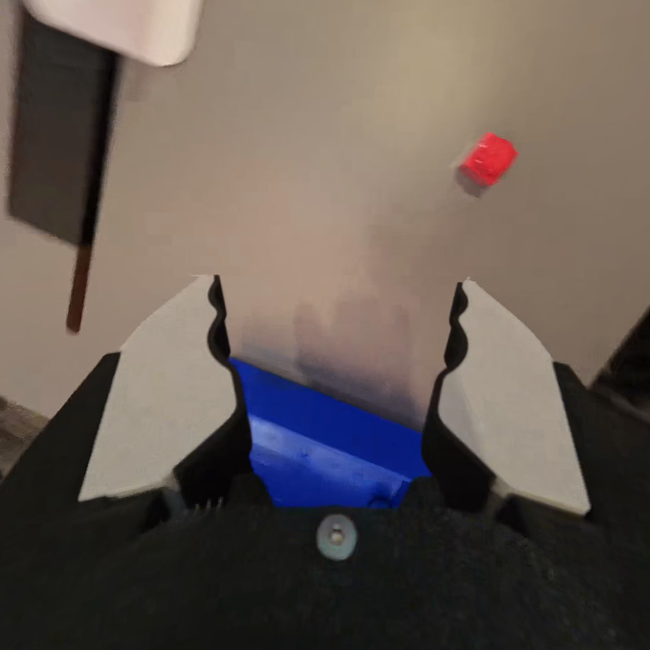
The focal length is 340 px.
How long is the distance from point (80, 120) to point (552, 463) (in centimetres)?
49.1

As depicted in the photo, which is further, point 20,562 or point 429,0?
point 429,0

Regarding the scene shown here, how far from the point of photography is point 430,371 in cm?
39.3

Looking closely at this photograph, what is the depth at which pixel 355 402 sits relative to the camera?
0.426 meters

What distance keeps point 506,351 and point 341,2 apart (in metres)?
0.352

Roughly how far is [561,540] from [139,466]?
0.071 metres

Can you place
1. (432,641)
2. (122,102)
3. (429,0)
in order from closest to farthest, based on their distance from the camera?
(432,641) → (429,0) → (122,102)

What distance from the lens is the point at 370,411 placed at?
0.426 metres

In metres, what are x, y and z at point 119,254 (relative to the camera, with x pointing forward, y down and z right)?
(0.414, -0.086, -0.240)

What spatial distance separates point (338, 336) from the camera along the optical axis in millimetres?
399

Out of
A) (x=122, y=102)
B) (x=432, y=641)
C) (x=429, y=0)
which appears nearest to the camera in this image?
(x=432, y=641)

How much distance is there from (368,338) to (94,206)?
356mm

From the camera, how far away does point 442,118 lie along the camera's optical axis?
0.300 m

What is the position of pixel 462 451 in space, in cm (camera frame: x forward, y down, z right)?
(6.6, 2.4, 2.7)

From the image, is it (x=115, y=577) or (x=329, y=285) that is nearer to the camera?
(x=115, y=577)

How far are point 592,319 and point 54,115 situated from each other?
1.994ft

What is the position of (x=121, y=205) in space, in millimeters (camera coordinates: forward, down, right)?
(391, -137, -228)

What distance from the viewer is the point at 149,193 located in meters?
0.380

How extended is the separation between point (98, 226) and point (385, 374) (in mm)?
378

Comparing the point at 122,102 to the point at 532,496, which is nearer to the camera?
the point at 532,496

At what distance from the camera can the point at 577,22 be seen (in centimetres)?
25.5

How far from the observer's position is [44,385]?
20.06 inches

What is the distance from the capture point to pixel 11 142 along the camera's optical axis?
388 mm
